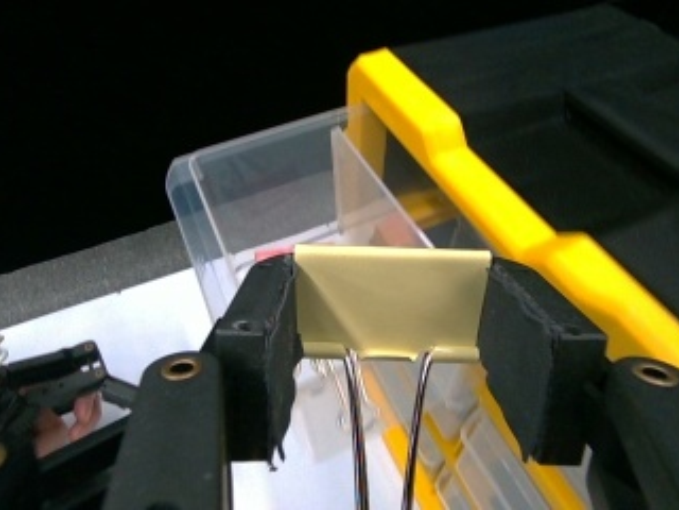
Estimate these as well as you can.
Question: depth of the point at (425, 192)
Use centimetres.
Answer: 27.2

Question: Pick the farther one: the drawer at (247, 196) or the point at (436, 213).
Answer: point at (436, 213)

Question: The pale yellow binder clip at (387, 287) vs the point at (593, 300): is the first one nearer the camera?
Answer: Yes.

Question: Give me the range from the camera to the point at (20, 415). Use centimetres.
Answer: 29.7

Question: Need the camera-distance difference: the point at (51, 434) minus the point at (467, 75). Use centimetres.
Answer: 14.1

